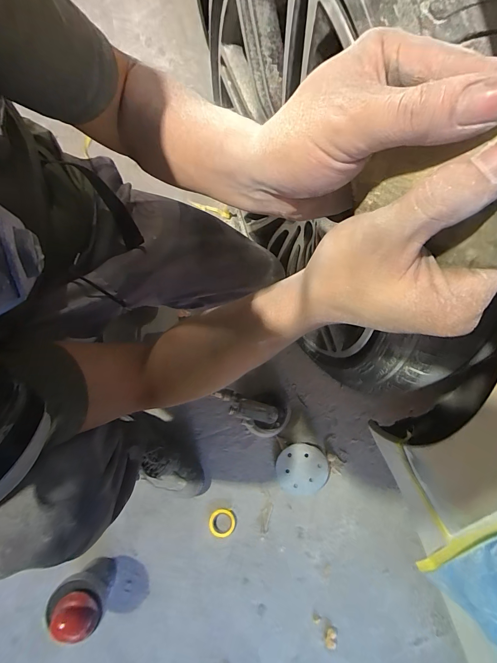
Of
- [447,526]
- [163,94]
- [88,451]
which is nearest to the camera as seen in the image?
[163,94]

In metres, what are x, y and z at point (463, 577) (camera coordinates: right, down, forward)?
(0.278, 0.319, 0.394)

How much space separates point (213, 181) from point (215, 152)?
27 mm

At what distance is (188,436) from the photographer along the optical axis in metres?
0.710

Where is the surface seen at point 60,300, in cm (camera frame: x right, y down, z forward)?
(-24.3, -4.0, 39.9)

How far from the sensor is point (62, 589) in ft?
1.911

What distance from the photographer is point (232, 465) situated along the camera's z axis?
71.8 cm

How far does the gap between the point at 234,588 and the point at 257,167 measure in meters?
0.802

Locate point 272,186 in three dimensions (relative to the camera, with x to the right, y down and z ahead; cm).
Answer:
(1.4, -8.6, 18.3)

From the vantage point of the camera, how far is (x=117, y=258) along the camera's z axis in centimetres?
44.8

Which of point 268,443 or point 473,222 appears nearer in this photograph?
point 473,222

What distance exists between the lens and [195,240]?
49.6 cm

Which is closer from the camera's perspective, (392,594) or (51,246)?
(51,246)

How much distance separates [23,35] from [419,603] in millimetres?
1011

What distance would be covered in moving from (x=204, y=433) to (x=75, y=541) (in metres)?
0.458

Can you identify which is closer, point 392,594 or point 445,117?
point 445,117

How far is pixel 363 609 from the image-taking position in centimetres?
63.4

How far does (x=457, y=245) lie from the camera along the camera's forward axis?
14.5cm

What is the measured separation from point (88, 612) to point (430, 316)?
0.755 metres

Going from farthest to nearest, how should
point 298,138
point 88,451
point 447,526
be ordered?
1. point 447,526
2. point 88,451
3. point 298,138

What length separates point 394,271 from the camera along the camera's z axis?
14.7cm

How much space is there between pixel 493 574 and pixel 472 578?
4.5 cm

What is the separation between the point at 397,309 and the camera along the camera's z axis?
5.93 inches
